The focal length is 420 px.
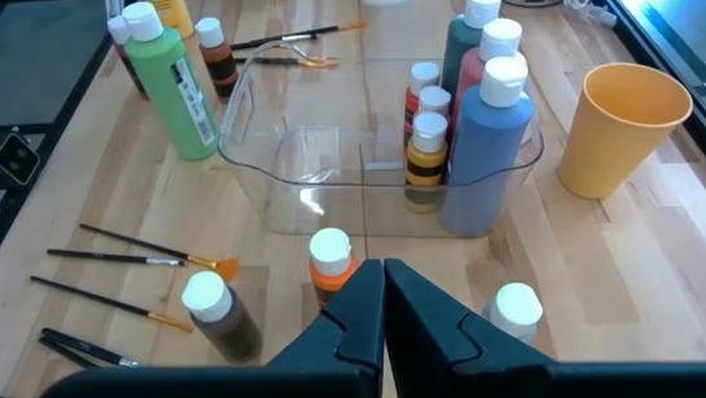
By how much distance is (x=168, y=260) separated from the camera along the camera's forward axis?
390 mm

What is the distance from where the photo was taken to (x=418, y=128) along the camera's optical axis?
13.53 inches

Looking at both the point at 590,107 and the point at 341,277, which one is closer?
the point at 341,277

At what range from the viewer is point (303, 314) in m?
0.354

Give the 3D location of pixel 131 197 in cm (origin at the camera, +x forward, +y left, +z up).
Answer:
(44.3, 23.5, 0.2)

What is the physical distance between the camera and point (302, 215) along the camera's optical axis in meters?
0.388

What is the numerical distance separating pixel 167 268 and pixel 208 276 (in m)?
0.145

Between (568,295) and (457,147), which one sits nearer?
(457,147)

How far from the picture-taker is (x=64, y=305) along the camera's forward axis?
368 mm

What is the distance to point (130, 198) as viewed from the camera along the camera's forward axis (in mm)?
442

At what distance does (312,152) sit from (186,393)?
1.458 feet

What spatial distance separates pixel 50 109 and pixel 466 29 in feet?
6.896

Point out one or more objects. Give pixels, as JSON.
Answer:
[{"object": "clear tray", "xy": [287, 173]}]

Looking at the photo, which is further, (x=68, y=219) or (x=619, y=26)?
(x=619, y=26)

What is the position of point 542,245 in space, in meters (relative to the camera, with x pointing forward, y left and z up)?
(0.383, -0.174, -0.042)

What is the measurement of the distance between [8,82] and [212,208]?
2237 mm

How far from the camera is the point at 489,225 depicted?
37.9 centimetres

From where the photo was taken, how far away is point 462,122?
0.991 feet
